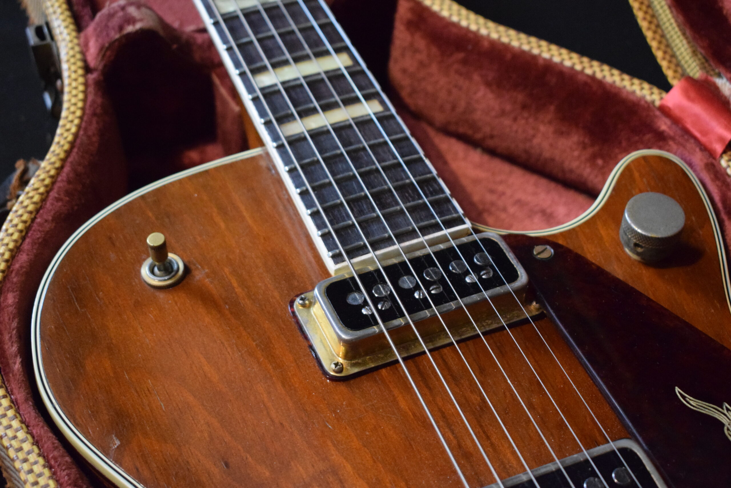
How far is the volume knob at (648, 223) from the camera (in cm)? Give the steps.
Edges: (651, 192), (651, 263)
True size ~ 2.6 cm
Apparent size = 263 - 192 = 71 px
Focal length ~ 1280 px
Depth = focal length * true size / apparent size = 1280 * 2.6 / 71 = 46.9 cm
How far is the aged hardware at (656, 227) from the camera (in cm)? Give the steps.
Edges: (652, 192), (652, 263)
True size ~ 2.6 cm
Apparent size = 263 - 192 = 71 px
Depth = focal length * true size / apparent size = 1280 * 2.6 / 71 = 46.9 cm
